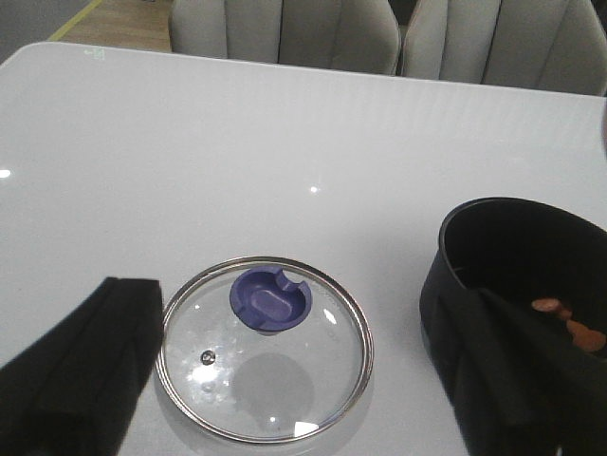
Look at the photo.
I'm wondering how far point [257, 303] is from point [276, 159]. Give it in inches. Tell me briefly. Somewhere around 11.2 in.
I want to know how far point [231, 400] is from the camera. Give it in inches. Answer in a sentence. That's 13.4 in.
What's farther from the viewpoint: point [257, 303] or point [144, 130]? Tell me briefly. Point [144, 130], I'd say.
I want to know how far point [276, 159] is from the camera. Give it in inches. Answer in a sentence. I'd estimate 23.5 in.
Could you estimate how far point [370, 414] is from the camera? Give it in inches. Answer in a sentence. It's about 13.6 in away.
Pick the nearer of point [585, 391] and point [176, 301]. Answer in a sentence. Point [585, 391] is closer to the camera.
